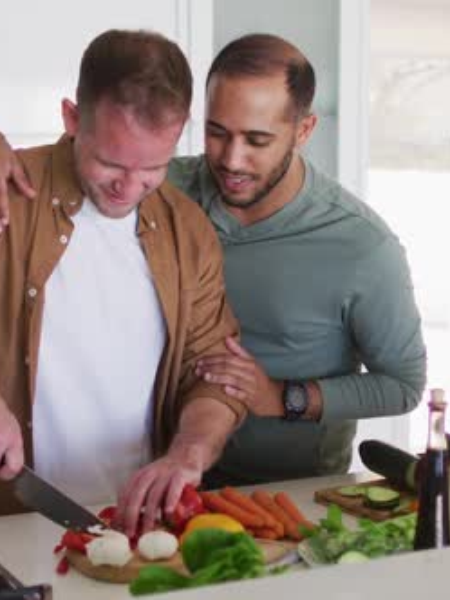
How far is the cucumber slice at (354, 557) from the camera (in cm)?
157.2
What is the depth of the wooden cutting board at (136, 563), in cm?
168.5
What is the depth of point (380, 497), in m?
1.996
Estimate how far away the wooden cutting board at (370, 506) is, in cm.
201.2
